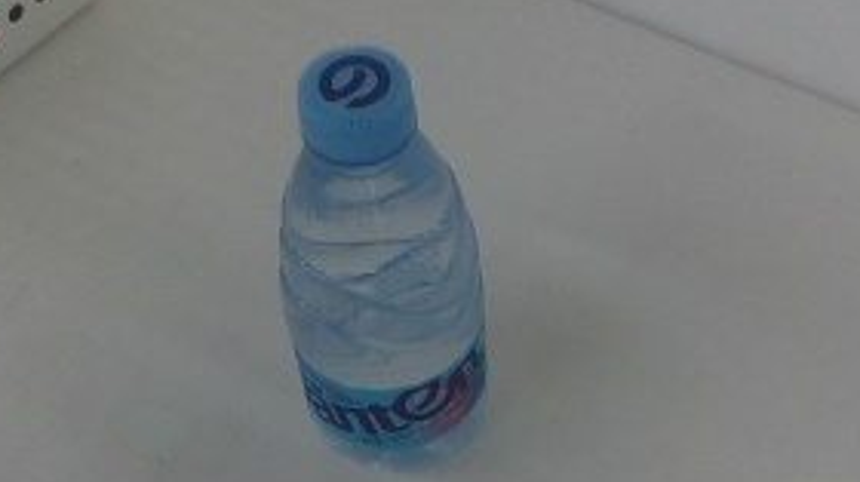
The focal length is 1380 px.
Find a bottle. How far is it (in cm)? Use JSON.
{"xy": [382, 250], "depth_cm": 39.9}
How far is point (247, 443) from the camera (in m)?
0.500
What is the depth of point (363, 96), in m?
0.364
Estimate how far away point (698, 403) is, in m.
0.500
